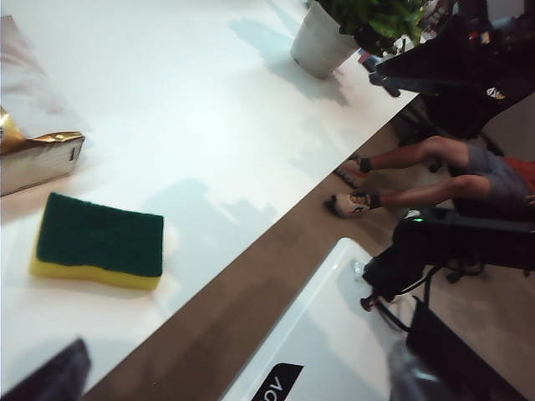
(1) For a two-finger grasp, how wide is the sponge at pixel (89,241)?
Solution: About 6.7 cm
